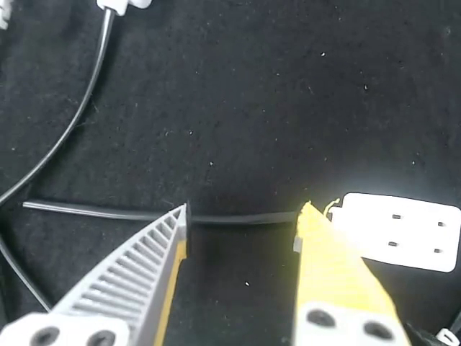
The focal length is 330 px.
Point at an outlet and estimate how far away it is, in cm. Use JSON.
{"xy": [396, 231], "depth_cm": 14.3}
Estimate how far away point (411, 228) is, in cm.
14.4
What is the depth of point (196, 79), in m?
0.154
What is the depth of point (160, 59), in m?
0.152
